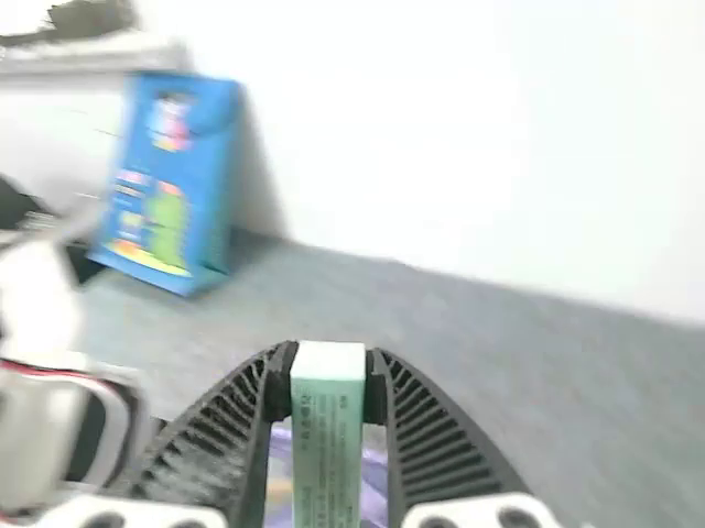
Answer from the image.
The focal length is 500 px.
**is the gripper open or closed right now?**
It's closed on a narrow pale green box.

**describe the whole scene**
Two black ribbed gripper fingers at the bottom hold a narrow, pale green box with small printed text, and something purple is partly visible behind it. A blue bag with colorful cartoon prints stands at the upper left on a grey surface, against a white wall. Some blurry white, black and grey equipment is at the left edge, and the right side of the surface is clear.

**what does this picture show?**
A gripper's black ribbed fingers are holding a narrow pale green box with printed text above a grey surface, with a blue cartoon-printed bag against a white wall behind.

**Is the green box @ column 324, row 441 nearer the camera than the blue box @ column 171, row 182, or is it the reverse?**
Of the green box @ column 324, row 441 and the blue box @ column 171, row 182, the camera is closer to the green box.

